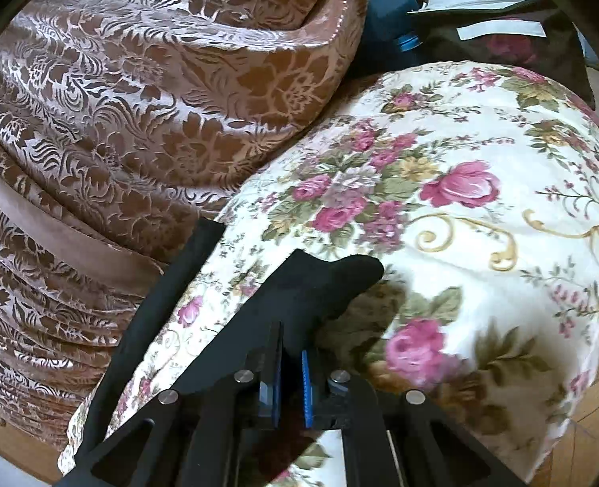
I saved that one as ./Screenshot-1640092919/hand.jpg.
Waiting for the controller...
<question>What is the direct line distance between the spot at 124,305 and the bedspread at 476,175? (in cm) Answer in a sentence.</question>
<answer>The vector from the spot at 124,305 to the bedspread at 476,175 has a length of 71.4 cm.</answer>
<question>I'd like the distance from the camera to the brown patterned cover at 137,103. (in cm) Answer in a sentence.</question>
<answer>The distance from the camera to the brown patterned cover at 137,103 is 33.7 cm.</answer>
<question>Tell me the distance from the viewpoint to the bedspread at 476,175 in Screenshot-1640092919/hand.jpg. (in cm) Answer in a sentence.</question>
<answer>The bedspread at 476,175 in Screenshot-1640092919/hand.jpg has a depth from the camera of 15.5 cm.</answer>
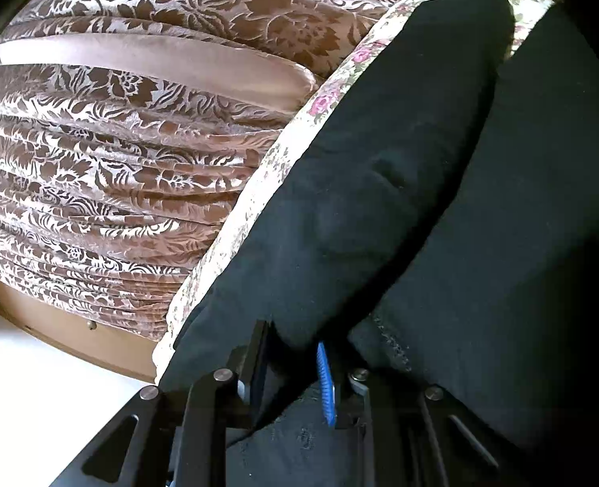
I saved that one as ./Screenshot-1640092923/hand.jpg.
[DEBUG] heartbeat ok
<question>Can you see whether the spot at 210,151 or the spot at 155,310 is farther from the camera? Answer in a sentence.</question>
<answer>Looking at the spot at 210,151 and the spot at 155,310, the one further back is the spot at 155,310.</answer>
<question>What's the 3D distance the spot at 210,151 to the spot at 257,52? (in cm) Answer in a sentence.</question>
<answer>distance from the spot at 210,151 to the spot at 257,52 is roughly 23.2 cm</answer>
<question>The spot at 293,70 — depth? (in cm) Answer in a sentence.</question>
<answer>From the lens, the spot at 293,70 is about 33.1 cm away.</answer>
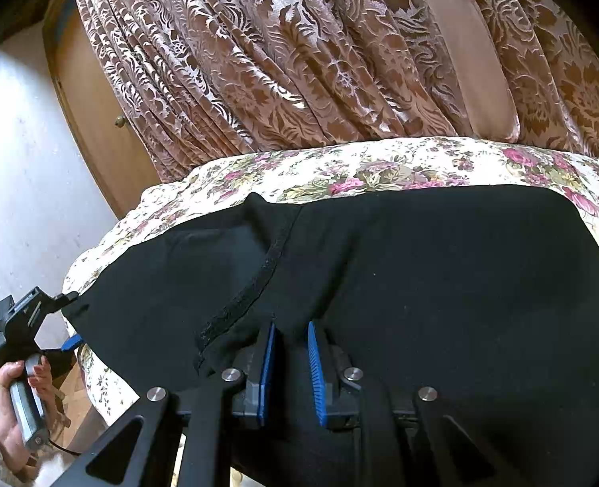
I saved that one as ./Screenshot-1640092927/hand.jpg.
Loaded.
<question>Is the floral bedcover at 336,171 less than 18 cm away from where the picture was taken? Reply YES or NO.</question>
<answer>NO</answer>
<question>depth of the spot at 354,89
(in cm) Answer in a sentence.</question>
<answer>The picture puts the spot at 354,89 at a depth of 43.3 cm.</answer>
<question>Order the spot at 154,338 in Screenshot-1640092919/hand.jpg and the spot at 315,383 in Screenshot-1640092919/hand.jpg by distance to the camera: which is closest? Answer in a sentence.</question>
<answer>Looking at the spot at 154,338 in Screenshot-1640092919/hand.jpg and the spot at 315,383 in Screenshot-1640092919/hand.jpg, the camera sits closer to the spot at 315,383 in Screenshot-1640092919/hand.jpg.</answer>
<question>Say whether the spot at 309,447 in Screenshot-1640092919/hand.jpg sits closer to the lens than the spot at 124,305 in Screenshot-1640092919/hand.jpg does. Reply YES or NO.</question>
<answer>YES</answer>
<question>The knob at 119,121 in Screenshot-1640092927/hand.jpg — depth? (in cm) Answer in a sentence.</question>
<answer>The distance between the camera and the knob at 119,121 in Screenshot-1640092927/hand.jpg comes out to 76.0 cm.</answer>
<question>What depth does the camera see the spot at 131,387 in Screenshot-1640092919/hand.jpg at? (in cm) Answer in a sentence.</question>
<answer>The spot at 131,387 in Screenshot-1640092919/hand.jpg sits 30.1 cm from the camera.</answer>
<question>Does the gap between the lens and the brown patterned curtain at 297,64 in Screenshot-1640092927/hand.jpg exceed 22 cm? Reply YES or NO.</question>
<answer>YES</answer>
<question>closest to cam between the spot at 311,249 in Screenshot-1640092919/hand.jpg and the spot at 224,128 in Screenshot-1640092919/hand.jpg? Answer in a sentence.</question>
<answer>Looking at the spot at 311,249 in Screenshot-1640092919/hand.jpg and the spot at 224,128 in Screenshot-1640092919/hand.jpg, the camera sits closer to the spot at 311,249 in Screenshot-1640092919/hand.jpg.</answer>
